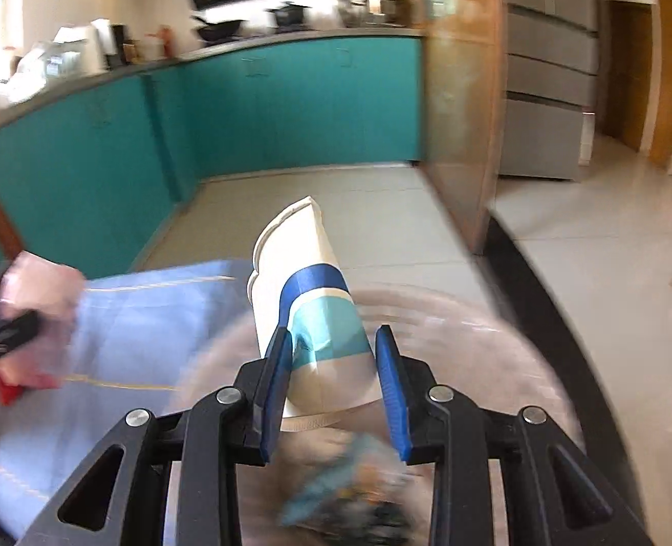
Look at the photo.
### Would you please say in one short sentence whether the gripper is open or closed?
The gripper is partly open, with its fingers closed around an object.

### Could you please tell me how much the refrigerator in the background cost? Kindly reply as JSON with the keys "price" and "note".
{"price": null, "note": "The price can't be told from the photo."}

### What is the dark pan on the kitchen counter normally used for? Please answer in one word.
Cooking

### Which is the more faraway one, the spot at pixel (494, 333) or the spot at pixel (521, 110)?
The spot at pixel (521, 110)

